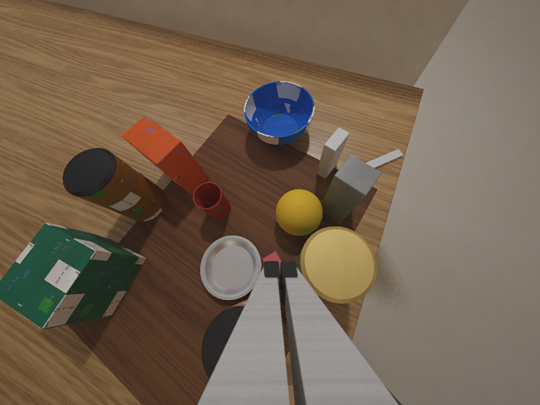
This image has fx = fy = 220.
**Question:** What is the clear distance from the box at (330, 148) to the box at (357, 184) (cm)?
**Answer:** 2.8

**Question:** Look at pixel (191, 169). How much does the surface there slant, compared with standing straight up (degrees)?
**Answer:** 0

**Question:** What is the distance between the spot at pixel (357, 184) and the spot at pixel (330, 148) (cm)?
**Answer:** 7.8

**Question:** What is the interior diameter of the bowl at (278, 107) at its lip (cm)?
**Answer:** 11.1

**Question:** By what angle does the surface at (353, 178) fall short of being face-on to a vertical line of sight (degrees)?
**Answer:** 0

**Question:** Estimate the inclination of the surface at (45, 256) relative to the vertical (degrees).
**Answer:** 90

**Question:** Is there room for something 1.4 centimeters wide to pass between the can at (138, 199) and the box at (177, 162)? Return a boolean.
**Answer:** True

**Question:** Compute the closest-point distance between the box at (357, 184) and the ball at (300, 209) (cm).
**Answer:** 0.5

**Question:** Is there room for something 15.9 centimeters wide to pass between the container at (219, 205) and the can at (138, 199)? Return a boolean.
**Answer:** False

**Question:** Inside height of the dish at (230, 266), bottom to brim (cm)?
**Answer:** 1.1

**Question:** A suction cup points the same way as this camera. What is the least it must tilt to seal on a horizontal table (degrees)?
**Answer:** 20

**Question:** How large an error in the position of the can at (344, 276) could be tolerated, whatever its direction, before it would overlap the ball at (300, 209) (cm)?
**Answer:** 1.2

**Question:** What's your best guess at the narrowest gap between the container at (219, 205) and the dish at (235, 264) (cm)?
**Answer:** 3.2

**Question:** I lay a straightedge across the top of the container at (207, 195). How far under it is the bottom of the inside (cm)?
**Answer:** 5.8

